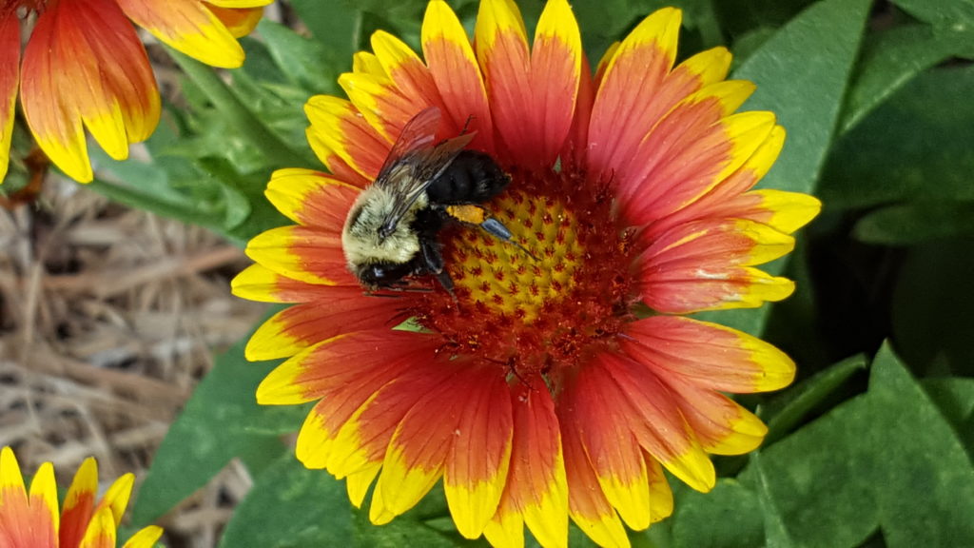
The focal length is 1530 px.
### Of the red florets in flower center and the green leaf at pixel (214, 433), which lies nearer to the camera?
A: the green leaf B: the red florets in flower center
B

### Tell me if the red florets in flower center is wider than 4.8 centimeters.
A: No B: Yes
A

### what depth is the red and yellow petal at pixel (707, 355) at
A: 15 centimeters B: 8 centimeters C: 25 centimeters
A

